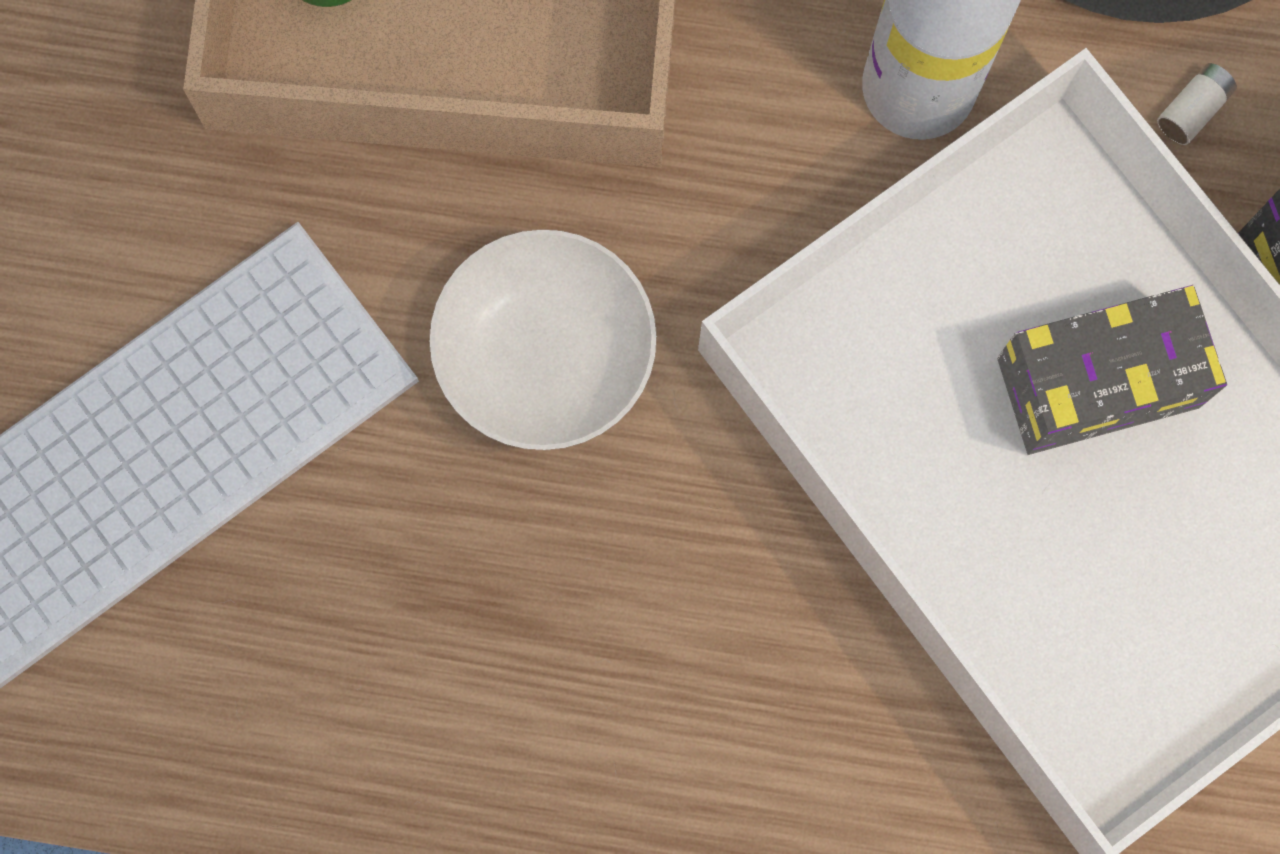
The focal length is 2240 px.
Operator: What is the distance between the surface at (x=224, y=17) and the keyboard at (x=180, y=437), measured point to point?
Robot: Roughly 0.28 metres.
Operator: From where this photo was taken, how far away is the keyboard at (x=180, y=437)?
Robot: Roughly 1.41 metres.
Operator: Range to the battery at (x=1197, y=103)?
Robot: Roughly 1.45 metres.
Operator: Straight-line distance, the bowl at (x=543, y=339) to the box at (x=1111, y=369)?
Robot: Roughly 0.36 metres.
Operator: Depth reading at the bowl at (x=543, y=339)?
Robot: Roughly 1.44 metres.
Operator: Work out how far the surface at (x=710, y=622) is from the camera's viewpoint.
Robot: Roughly 1.40 metres.
